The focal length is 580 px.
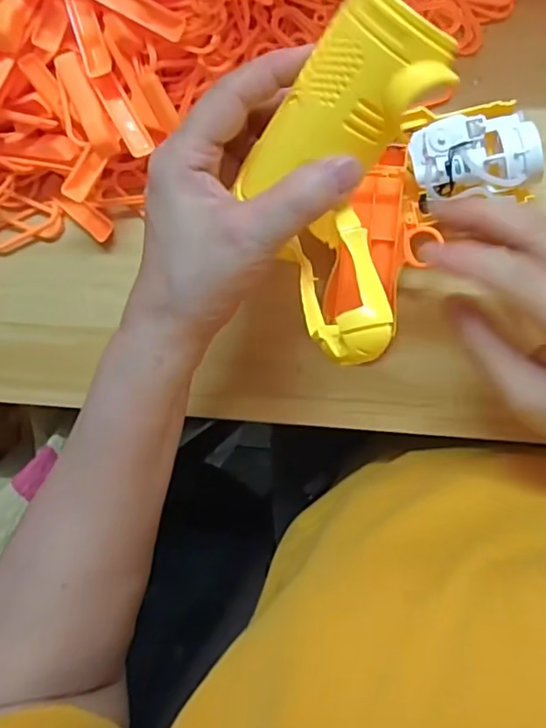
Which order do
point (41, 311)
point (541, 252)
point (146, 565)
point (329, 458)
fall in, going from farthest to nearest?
point (329, 458), point (41, 311), point (146, 565), point (541, 252)

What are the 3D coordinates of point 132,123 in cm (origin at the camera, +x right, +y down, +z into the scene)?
(-7.9, -13.7, 32.7)

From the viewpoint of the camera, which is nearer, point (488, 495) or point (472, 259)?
point (472, 259)

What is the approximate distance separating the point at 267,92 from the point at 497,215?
114 millimetres

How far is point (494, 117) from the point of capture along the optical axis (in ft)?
0.98

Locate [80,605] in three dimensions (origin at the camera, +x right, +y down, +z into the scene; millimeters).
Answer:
(-87, 109, 304)

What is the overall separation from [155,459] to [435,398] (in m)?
0.16

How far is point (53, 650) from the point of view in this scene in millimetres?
304

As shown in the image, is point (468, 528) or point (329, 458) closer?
point (468, 528)

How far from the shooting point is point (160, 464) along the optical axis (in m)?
0.31

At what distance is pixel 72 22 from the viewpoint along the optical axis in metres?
0.32

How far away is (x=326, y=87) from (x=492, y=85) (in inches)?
6.46

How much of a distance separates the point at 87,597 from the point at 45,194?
249 mm

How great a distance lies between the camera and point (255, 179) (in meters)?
0.26

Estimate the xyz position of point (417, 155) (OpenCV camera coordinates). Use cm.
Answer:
(8.0, -11.6, 30.5)

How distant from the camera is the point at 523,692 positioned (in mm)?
199

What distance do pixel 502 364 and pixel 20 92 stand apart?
321 mm

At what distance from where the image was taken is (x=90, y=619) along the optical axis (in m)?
0.31

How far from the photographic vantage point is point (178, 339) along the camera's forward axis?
25.9 centimetres

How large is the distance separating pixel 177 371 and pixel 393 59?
0.16 metres

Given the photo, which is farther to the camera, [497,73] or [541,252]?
[497,73]

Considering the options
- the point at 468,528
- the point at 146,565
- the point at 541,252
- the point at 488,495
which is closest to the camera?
the point at 541,252

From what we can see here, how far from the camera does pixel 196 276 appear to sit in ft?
0.80
